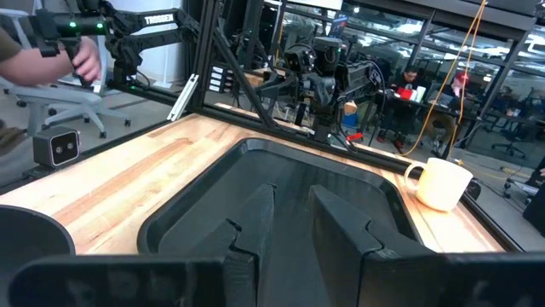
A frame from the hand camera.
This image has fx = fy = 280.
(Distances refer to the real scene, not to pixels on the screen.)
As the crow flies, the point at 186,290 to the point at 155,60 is four hundred thirty-six centimetres.
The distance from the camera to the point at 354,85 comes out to sixty-nine centimetres.
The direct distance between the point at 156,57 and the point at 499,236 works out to four hundred eighteen centimetres.
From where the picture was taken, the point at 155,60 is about three hundred eighty-seven centimetres away.
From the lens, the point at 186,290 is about four centimetres away.
